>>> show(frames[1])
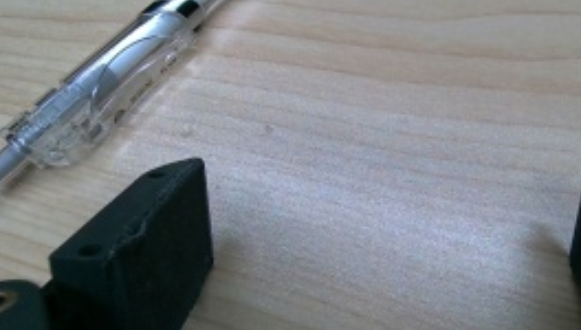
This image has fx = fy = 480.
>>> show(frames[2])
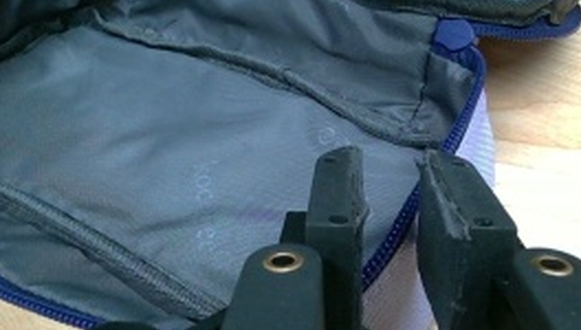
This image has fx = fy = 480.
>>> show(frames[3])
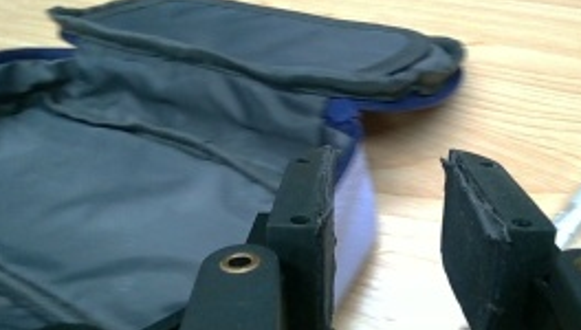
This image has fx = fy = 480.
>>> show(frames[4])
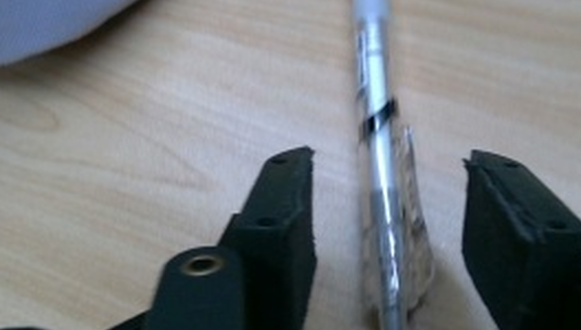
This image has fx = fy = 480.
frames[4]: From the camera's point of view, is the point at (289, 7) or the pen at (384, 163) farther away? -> the point at (289, 7)
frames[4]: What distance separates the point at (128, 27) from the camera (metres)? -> 0.165 m
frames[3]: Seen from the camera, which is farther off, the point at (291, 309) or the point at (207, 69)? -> the point at (207, 69)
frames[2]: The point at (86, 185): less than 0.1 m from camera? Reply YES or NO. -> NO
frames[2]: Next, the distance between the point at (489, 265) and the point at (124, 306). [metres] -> 0.096 m
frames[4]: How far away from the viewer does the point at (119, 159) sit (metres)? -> 0.138 m
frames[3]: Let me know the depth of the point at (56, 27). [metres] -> 0.350 m
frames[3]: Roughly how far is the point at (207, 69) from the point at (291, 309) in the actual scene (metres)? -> 0.166 m
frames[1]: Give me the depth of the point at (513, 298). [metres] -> 0.093 m
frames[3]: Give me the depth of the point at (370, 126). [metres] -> 0.231 m
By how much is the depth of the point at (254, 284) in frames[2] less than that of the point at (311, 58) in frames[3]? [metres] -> 0.151 m
